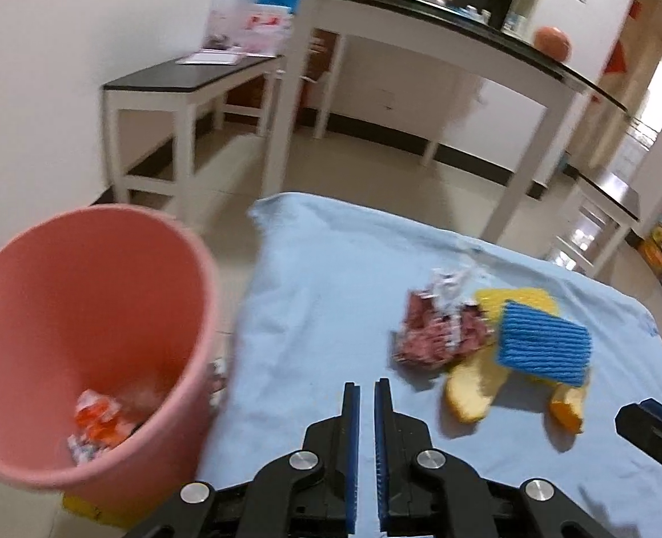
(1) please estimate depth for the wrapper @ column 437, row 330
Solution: 23.3 centimetres.
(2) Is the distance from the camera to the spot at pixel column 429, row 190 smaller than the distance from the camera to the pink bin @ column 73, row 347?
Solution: No.
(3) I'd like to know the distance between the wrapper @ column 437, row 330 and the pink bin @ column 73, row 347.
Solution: 33.2 centimetres.
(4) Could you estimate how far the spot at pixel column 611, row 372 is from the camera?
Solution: 26.5 centimetres.
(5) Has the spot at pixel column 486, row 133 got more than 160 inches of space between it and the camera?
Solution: No.
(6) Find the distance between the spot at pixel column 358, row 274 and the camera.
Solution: 29.5 centimetres.
